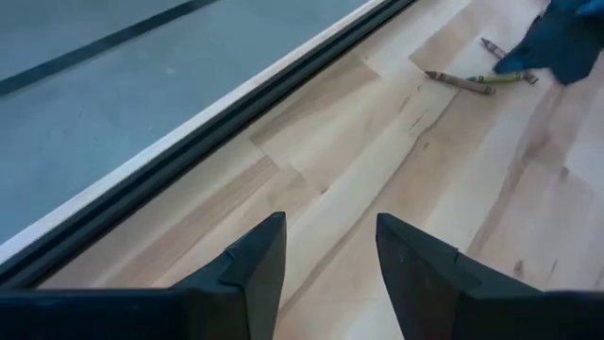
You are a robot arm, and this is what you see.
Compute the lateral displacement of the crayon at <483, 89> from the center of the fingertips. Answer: right by 21.2 cm
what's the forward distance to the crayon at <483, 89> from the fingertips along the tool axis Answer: 29.6 cm
